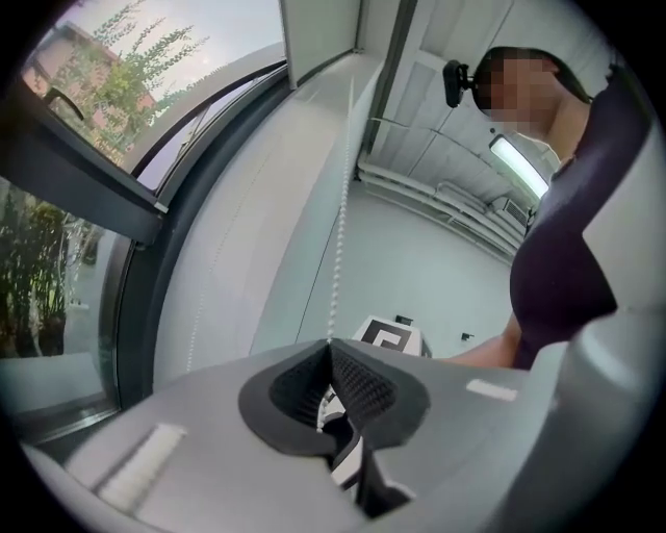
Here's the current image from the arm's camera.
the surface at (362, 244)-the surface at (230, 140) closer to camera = the surface at (230, 140)
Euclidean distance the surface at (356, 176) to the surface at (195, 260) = 2.193 meters
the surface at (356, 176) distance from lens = 1.980 meters
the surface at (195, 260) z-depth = 0.257 meters
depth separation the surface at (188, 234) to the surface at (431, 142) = 1.000 meters
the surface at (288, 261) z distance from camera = 0.301 meters
